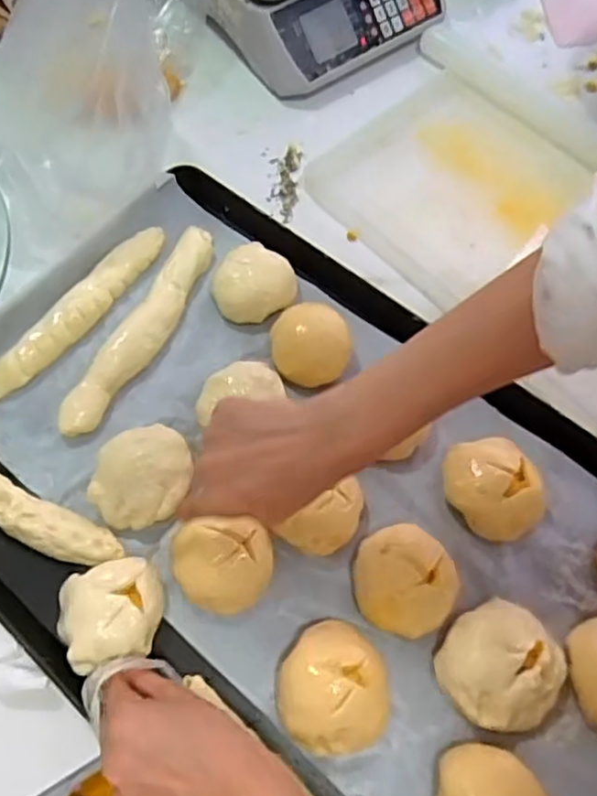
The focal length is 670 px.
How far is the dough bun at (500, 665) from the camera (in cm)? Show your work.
Opposite edges: (500, 598), (500, 732)
Real size ~ 9.4 cm
Size in pixels = 732 - 598 = 134 px
Distance = focal length * real size / size in pixels = 670 * 9.4 / 134 = 47.0 cm
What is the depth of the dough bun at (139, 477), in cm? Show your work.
Opposite edges: (140, 426), (139, 530)
Real size ~ 8.2 cm
Size in pixels = sqrt((140 - 139)**2 + (530 - 426)**2) = 104 px
Distance = focal length * real size / size in pixels = 670 * 8.2 / 104 = 52.8 cm
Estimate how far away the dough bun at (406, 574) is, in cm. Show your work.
Opposite edges: (408, 523), (408, 640)
Real size ~ 8.4 cm
Size in pixels = 640 - 523 = 117 px
Distance = focal length * real size / size in pixels = 670 * 8.4 / 117 = 48.1 cm
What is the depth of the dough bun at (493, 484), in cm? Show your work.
Opposite edges: (493, 436), (493, 543)
Real size ~ 8.2 cm
Size in pixels = 543 - 436 = 107 px
Distance = focal length * real size / size in pixels = 670 * 8.2 / 107 = 51.3 cm
